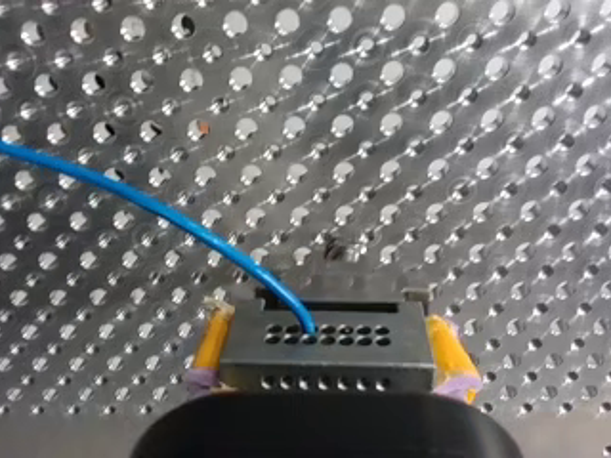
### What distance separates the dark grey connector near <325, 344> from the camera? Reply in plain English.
The dark grey connector near <325, 344> sits about 0.129m away.

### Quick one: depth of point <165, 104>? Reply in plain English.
Approximately 0.240m.

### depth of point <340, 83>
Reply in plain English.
0.230m from the camera.

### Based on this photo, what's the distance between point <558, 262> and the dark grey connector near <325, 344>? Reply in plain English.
Straight line: 0.168m.

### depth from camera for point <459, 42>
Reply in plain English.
The depth is 0.220m.

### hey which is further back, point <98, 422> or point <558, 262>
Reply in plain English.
It would be point <98, 422>.

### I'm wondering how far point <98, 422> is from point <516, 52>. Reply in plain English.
They're about 0.278m apart.

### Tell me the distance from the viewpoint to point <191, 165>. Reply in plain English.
0.249m from the camera.

